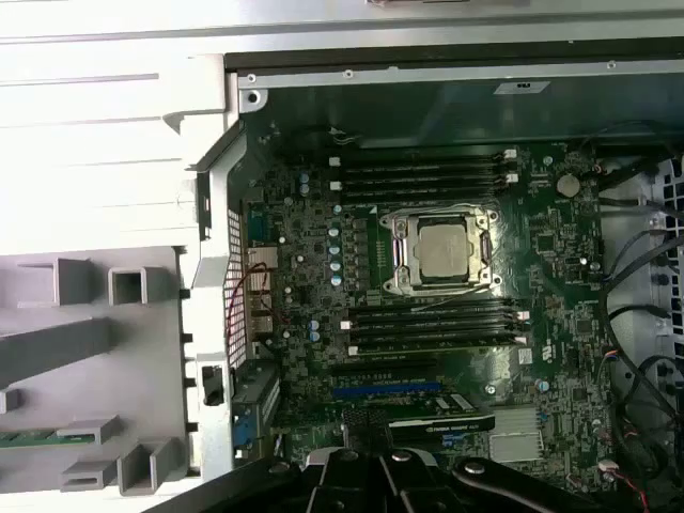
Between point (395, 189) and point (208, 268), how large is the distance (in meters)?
0.20

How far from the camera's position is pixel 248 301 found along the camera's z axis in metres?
0.33

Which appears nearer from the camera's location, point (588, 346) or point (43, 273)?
point (588, 346)

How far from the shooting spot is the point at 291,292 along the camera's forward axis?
0.36m

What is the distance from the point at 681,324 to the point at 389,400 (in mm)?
243

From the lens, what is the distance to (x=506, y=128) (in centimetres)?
32.0

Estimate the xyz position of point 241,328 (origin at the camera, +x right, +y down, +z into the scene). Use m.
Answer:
(-0.071, 0.049, 0.304)

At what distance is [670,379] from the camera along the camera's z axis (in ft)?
1.11

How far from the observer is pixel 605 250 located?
1.222 feet

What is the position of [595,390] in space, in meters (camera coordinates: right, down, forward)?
(0.204, 0.104, 0.335)

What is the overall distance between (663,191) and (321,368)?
1.067 feet

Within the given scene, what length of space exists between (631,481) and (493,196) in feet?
0.81

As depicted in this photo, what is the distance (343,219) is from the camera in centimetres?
36.0

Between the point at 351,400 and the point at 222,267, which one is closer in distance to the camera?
the point at 222,267

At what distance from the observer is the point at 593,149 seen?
366mm

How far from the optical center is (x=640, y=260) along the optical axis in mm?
347

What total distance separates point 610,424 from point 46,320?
470 mm

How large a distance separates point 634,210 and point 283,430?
34.8 centimetres

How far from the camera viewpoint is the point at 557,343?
348mm

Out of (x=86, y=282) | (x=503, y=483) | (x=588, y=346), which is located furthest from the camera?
(x=86, y=282)

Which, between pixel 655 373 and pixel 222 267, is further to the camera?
pixel 655 373

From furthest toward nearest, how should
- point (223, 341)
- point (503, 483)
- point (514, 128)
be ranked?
1. point (514, 128)
2. point (223, 341)
3. point (503, 483)

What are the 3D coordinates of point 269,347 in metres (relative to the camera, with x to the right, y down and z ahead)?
(-0.058, 0.072, 0.353)
